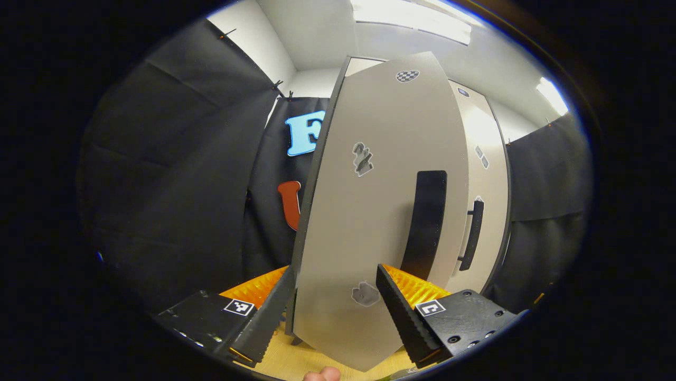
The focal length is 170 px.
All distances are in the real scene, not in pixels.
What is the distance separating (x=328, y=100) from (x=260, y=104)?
460mm

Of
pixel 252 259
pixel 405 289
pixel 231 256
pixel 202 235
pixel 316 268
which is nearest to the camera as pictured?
pixel 405 289

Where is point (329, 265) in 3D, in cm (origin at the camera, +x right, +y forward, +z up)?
(-1.9, 25.7, -13.2)

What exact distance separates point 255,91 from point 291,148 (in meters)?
0.474

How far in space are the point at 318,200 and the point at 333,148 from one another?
4.29 inches

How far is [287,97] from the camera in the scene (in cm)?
106.3

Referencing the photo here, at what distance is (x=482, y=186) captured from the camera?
24.9cm

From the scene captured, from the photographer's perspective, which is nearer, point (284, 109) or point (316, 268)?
point (316, 268)

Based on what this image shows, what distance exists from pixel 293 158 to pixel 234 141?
37.1cm

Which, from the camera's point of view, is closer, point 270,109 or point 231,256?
point 231,256

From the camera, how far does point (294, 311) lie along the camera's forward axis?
0.877 feet

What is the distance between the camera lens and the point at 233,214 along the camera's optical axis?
0.736 meters

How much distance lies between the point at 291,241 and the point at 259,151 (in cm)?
62.2

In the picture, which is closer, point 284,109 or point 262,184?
point 262,184

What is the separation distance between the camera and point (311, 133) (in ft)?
3.163

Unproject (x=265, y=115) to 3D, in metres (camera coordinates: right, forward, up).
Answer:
(-0.481, 0.904, 0.567)

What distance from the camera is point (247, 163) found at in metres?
0.824

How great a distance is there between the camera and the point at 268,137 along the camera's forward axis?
94.9 centimetres

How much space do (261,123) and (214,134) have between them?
394 millimetres

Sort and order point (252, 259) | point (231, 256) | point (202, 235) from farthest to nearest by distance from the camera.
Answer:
point (252, 259)
point (231, 256)
point (202, 235)

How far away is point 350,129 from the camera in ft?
0.943

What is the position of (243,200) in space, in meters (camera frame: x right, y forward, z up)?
(-0.530, 0.814, -0.040)

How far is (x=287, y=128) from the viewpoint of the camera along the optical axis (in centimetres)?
99.2
